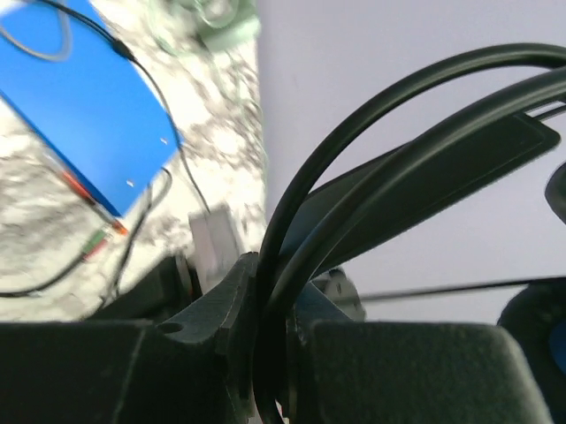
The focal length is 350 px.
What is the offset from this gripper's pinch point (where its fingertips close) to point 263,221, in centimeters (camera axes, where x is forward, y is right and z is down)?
(68.5, -4.6, -0.7)

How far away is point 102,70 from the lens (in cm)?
41.7

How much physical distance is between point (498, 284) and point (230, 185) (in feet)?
1.845

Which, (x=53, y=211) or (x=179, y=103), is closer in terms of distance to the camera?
(x=53, y=211)

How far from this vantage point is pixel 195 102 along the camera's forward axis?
59.1cm

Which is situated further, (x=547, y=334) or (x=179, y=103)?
(x=179, y=103)

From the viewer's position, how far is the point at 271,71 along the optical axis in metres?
0.802

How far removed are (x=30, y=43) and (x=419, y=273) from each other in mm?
727

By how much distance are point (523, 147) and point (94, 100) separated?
445mm

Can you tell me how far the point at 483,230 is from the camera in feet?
2.185

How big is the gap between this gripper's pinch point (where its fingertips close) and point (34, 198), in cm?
33.8

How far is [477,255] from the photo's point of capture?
0.679 meters

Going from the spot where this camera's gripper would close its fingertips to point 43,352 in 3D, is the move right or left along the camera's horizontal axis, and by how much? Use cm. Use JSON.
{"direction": "left", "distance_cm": 1.6}

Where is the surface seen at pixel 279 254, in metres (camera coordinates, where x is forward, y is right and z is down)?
(0.113, -0.002, 0.013)

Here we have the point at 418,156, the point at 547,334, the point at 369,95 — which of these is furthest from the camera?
the point at 369,95

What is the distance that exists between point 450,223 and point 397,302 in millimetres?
210

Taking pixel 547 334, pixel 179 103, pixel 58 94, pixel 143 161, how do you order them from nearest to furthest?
pixel 547 334, pixel 58 94, pixel 143 161, pixel 179 103

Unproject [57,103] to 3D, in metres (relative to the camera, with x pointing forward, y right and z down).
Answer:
(0.371, -0.248, -0.122)

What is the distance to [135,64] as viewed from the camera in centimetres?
47.2

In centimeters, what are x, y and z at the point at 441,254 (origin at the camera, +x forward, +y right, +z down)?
(70.6, 31.9, 7.9)

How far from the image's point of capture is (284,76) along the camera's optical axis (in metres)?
0.793

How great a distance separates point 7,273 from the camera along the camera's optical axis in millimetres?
342

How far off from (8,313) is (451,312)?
73.8 cm

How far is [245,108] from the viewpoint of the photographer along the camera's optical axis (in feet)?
2.415

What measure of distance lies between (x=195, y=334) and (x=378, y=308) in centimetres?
80.3

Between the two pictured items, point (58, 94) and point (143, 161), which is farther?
point (143, 161)

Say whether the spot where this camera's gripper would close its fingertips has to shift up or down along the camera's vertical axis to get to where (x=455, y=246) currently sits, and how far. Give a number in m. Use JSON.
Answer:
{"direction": "down", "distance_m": 0.043}
